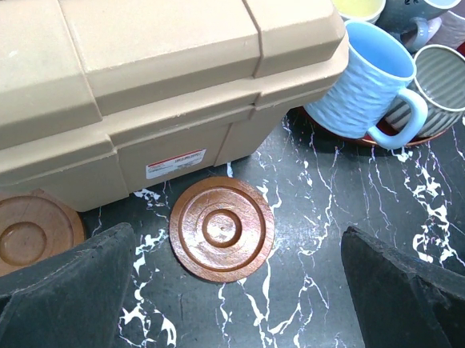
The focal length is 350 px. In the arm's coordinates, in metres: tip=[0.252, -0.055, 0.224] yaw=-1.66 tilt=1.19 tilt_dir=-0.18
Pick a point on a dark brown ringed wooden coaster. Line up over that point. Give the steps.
Dark brown ringed wooden coaster: at (16, 238)
Going straight down, the gripper lands at: (195, 267)
Gap right in the picture ≈ -0.166 m
Gap up in the picture ≈ 0.023 m
Picture right, in the arm's axes = (cos(yaw), sin(yaw)) = (cos(-1.66), sin(-1.66)) = (-0.089, -0.996)
Picture up, in the arm's axes = (-sin(yaw), cos(yaw)) = (0.996, -0.089)
Move = gap right × picture right + gap up × picture up = -0.166 × (-0.089, -0.996) + 0.023 × (0.996, -0.089) = (0.038, 0.163) m
New position = tip + move = (0.252, -0.055) + (0.038, 0.163) = (0.290, 0.108) m
Length of the move = √(0.038² + 0.163²) = 0.167 m
Lined up before moving (within 0.02 m)? 0.167 ≥ 0.02, so no
